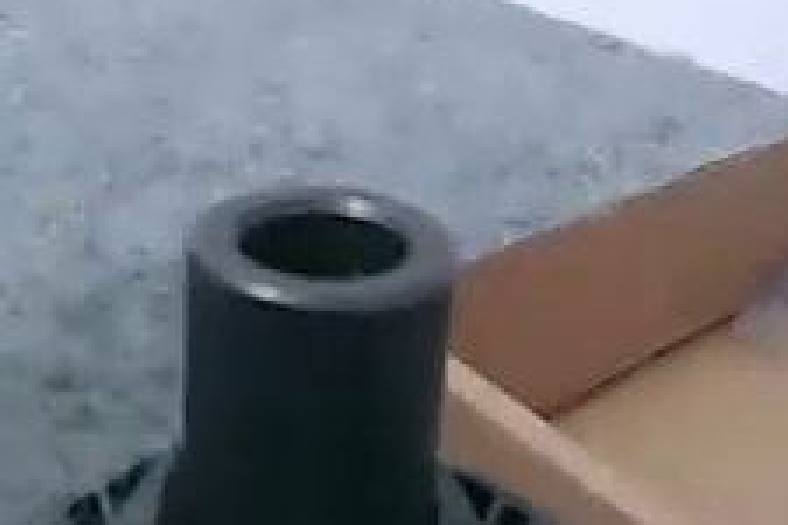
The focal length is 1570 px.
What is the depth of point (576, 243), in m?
0.296
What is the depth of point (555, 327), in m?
0.300
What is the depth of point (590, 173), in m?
0.407
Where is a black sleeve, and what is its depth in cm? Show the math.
Pixel: (306, 386)
Edge pixels: (176, 449), (431, 470)
Size in pixels = √((431 − 176)² + (470 − 449)²) = 256 px
Real size ≈ 1.8 cm
Depth = focal length × real size ÷ size in pixels = 1570 × 1.8 ÷ 256 = 11.0 cm
